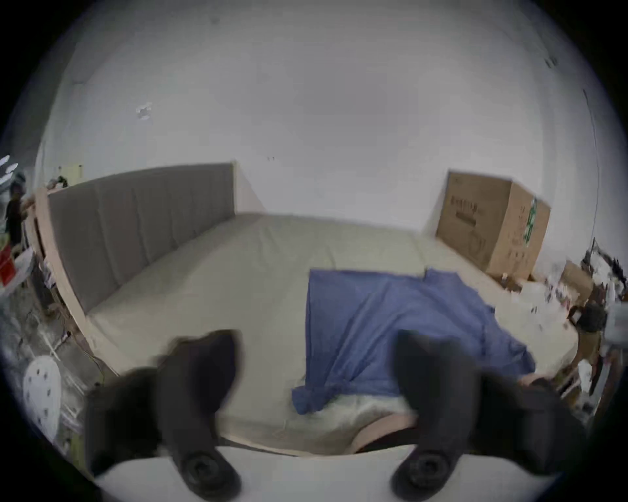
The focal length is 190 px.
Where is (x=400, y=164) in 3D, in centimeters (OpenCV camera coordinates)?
(58.1, -59.0, 107.8)

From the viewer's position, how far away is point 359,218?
49.41 inches

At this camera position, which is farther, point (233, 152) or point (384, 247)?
point (233, 152)

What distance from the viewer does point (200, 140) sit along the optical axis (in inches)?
42.19

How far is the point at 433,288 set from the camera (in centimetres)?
55.2

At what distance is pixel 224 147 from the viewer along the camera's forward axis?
1.10 meters

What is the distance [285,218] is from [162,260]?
2.563 feet

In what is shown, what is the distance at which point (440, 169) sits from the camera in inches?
41.34

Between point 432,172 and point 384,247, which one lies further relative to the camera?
point 432,172

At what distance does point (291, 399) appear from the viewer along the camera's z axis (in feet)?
0.77

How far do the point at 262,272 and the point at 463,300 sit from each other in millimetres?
686

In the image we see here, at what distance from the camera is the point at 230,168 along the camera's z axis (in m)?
1.08

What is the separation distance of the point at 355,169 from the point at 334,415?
1232 millimetres

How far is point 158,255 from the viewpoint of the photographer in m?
0.57

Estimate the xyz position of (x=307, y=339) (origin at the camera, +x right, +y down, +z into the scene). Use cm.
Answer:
(-1.5, 18.1, 35.6)

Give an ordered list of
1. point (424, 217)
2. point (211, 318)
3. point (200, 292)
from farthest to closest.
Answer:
point (424, 217), point (200, 292), point (211, 318)

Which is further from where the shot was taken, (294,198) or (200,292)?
(294,198)

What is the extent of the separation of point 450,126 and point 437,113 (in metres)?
0.14

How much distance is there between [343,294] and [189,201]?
79.6cm

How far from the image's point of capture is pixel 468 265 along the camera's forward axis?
0.77 m

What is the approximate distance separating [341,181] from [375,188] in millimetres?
234

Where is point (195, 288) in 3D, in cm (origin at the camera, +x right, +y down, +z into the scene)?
(-34.2, 10.5, 45.9)

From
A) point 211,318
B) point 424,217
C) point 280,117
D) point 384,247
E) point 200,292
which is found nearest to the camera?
point 211,318
